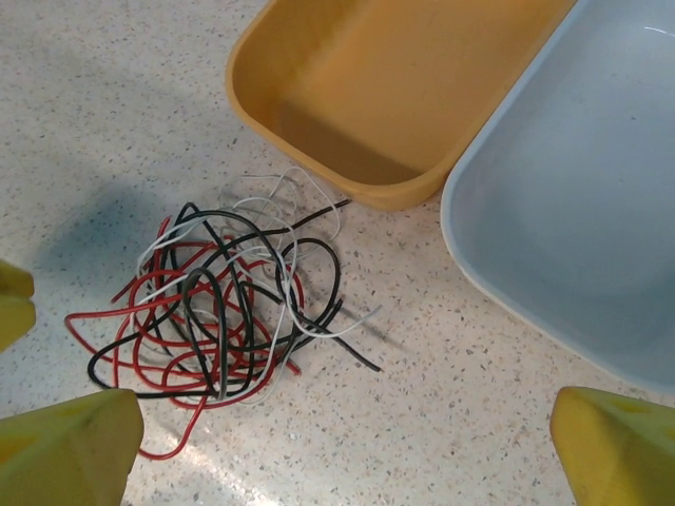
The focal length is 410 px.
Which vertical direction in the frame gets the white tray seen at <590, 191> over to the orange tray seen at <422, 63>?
Up
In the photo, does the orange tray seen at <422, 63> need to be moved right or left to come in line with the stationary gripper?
Left
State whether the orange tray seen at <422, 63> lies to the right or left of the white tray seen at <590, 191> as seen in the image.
Left
